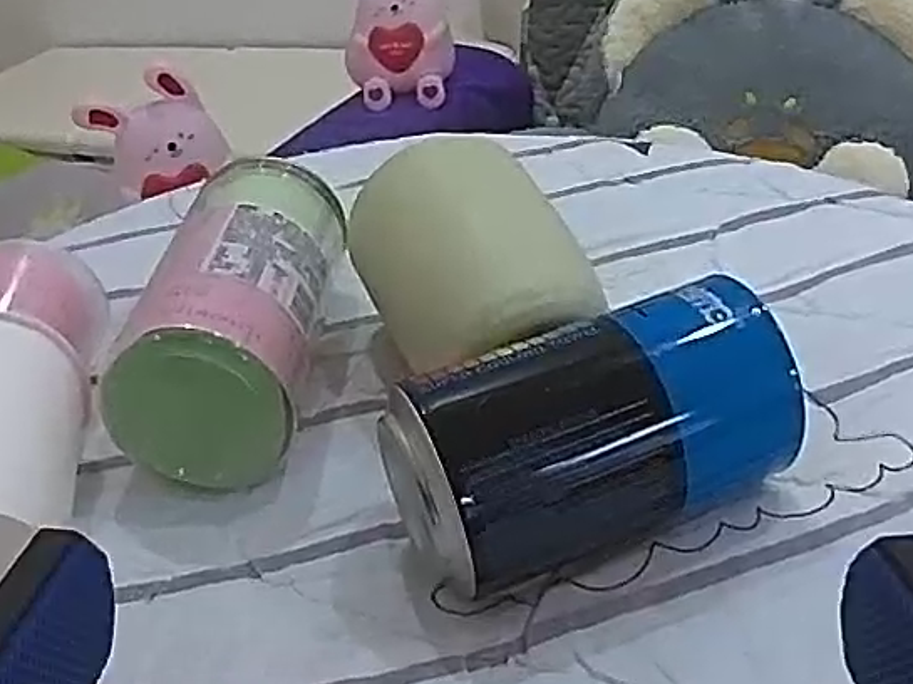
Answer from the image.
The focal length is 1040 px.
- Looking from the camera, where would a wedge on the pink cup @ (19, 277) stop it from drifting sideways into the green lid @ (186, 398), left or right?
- right
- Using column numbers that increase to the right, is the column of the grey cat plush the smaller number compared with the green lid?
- no
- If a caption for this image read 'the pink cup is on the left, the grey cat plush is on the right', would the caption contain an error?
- no
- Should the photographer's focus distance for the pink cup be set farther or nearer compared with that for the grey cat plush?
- nearer
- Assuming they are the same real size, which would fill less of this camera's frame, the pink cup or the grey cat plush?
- the grey cat plush
